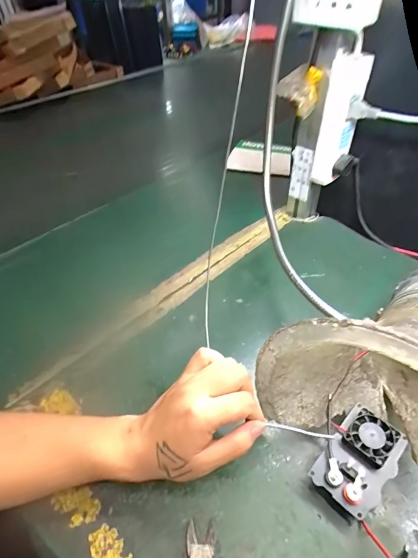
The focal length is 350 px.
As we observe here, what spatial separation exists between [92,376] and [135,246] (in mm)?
328

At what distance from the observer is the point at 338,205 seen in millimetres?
599

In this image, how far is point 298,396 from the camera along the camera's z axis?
13.90 inches

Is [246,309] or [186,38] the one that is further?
[186,38]

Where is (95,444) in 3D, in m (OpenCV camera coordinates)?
(-0.102, 0.149, 0.315)

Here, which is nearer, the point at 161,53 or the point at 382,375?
the point at 382,375

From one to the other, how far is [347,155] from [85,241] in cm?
47.2

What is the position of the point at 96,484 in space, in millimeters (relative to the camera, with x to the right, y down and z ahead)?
(-109, 200, 340)

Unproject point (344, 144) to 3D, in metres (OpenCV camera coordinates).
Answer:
(0.205, -0.203, 0.527)

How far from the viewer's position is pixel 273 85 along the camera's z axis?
0.468 m

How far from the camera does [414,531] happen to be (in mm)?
308

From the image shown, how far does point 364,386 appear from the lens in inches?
14.66

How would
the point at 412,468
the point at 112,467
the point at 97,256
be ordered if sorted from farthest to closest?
the point at 97,256
the point at 412,468
the point at 112,467

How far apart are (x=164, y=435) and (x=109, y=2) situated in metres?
1.653

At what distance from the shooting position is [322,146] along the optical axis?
1.712 ft

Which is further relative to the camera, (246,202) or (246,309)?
(246,202)

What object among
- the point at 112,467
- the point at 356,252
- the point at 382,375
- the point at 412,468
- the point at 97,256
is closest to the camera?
the point at 112,467

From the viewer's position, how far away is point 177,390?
0.324 metres

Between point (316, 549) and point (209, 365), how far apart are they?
0.586ft

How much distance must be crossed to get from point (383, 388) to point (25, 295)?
626 millimetres

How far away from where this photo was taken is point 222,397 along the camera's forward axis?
308mm

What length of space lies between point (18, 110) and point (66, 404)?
1276 mm

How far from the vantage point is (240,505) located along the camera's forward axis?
32.6 cm
